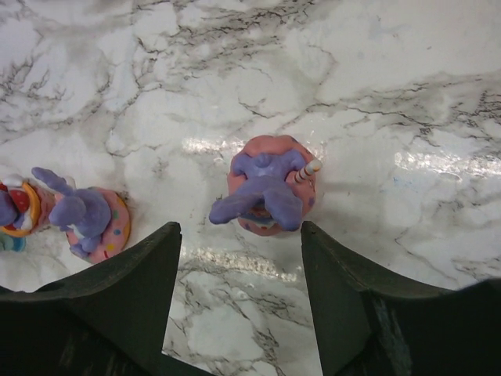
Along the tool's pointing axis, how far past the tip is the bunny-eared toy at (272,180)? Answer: That'd be 0.028 m.
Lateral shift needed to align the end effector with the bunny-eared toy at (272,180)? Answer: Looks like 0.017 m to the right.
